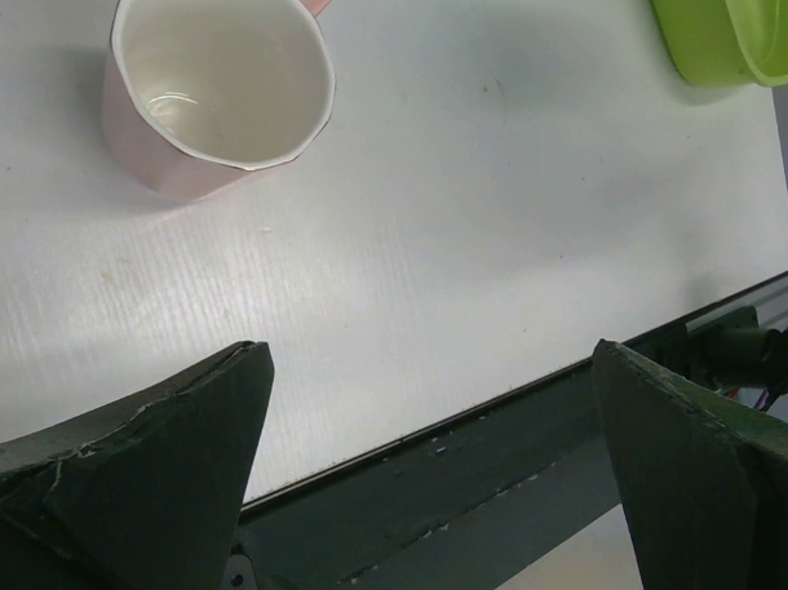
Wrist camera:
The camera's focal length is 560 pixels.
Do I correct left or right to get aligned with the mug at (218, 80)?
Left
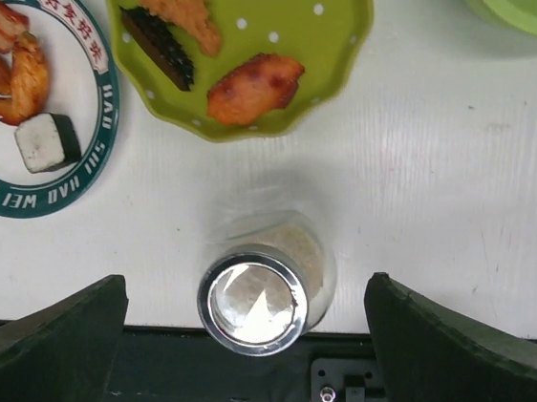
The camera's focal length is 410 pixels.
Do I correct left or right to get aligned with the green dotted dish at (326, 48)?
Right
